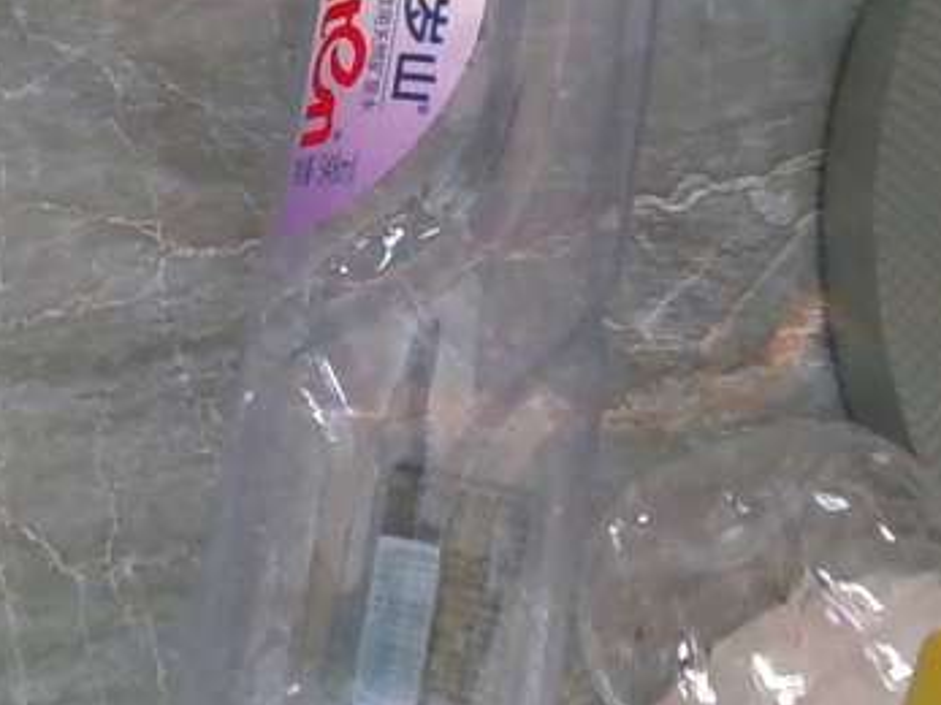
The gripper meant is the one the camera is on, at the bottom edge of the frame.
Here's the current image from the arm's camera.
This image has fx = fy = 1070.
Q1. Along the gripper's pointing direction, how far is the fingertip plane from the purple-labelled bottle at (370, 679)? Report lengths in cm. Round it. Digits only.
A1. 4

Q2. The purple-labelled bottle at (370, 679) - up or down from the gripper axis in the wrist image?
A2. down

